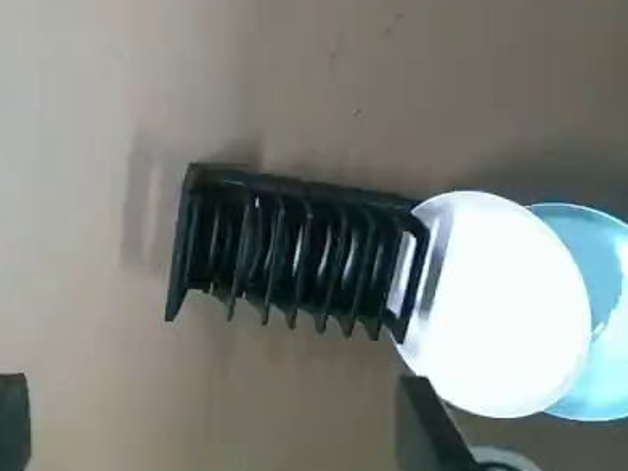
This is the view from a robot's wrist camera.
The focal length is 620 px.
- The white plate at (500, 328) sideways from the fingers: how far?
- 21.7 cm right
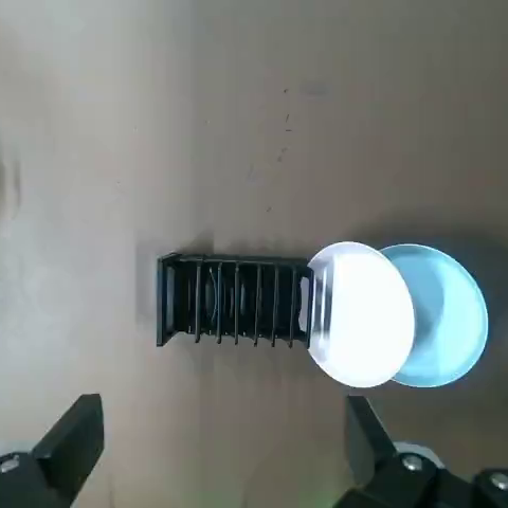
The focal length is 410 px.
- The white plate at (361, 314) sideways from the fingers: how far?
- 15.6 cm right
